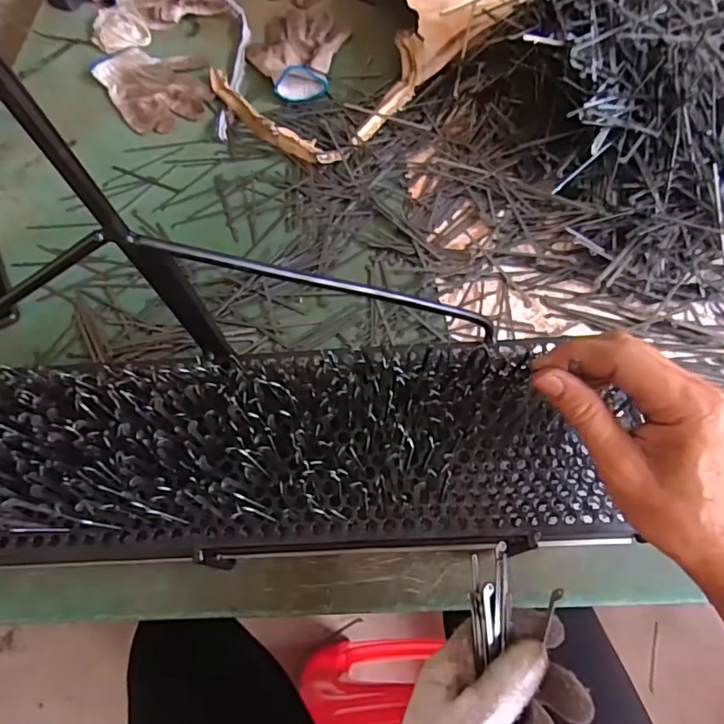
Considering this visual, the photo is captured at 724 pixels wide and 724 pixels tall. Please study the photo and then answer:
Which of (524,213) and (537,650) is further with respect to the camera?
(524,213)

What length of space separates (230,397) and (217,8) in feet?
2.440

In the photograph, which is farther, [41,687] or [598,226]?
[41,687]

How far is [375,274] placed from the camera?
554mm

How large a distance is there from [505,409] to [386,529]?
0.382 feet

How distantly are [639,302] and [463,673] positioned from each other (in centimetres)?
38.6

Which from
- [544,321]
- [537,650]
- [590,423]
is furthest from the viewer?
[544,321]

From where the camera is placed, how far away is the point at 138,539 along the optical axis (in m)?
0.352

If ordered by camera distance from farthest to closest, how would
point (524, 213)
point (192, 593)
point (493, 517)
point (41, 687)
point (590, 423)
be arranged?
point (41, 687) > point (524, 213) > point (192, 593) > point (493, 517) > point (590, 423)

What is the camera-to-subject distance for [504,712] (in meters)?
0.266

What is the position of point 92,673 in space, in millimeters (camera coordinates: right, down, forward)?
(-479, 555, 921)

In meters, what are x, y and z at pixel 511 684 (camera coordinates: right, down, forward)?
(0.080, 0.173, 0.275)

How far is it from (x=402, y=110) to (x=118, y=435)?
533 millimetres

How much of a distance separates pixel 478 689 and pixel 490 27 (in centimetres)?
72.1

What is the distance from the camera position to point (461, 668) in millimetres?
293

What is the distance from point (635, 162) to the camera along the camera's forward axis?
546 millimetres

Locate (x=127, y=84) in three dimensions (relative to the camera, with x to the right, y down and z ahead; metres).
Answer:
(-0.323, -0.383, 0.726)

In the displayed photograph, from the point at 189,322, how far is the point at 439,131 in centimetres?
45.0

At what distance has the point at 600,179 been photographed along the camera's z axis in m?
0.556

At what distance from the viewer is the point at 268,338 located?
517 millimetres

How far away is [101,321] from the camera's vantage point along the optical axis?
21.47 inches

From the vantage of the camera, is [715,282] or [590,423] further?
[715,282]

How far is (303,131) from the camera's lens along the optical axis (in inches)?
26.48
